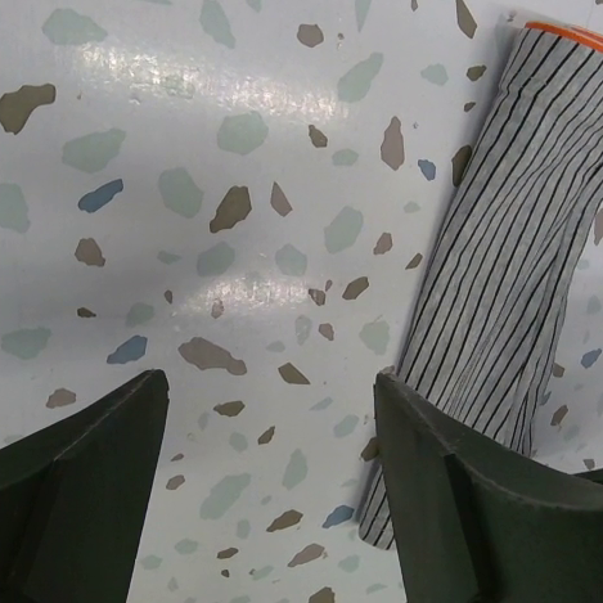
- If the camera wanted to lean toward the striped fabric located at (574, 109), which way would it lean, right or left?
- right
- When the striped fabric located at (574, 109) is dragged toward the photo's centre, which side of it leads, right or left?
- left
